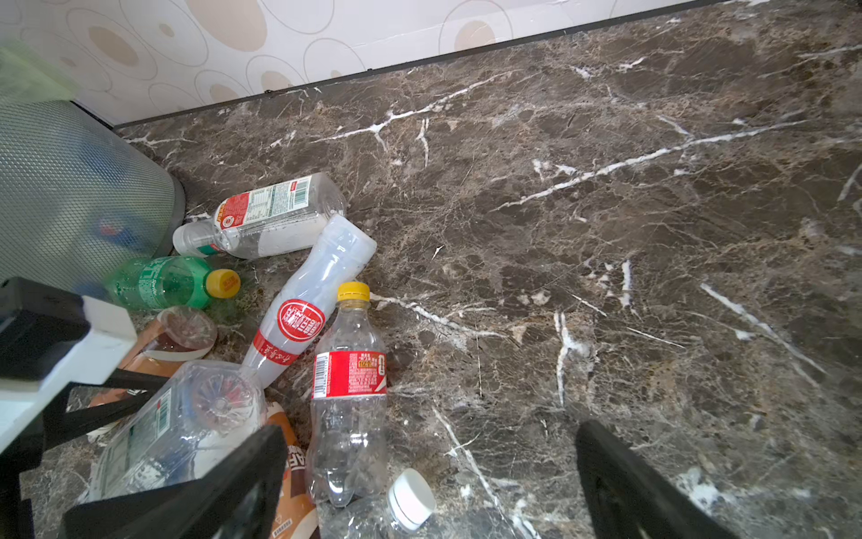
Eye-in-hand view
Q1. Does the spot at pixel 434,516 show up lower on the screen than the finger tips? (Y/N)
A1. Y.

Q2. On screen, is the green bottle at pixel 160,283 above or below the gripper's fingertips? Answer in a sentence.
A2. In the image, the green bottle at pixel 160,283 is above the gripper's fingertips.

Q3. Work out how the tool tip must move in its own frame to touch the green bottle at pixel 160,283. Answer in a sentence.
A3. Move the gripper 11.4 in to the left, 2.8 in down and 8.5 in forward.

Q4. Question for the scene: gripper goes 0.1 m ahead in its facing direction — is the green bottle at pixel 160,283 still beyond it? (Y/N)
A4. Y

